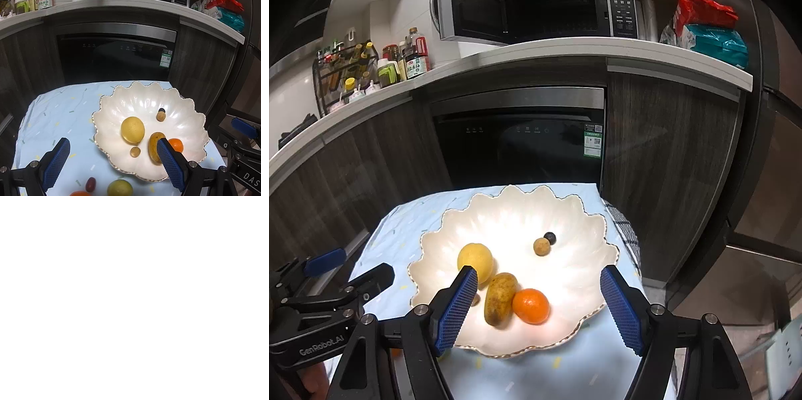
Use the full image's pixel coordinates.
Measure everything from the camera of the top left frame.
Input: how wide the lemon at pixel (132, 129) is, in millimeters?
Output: 58mm
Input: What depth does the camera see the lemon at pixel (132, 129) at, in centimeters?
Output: 25.1cm
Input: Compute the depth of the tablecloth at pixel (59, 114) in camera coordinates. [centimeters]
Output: 34.3cm
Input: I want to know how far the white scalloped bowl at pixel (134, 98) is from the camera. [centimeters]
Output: 35.1cm
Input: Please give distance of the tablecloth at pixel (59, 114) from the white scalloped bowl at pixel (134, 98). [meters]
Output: 0.230m
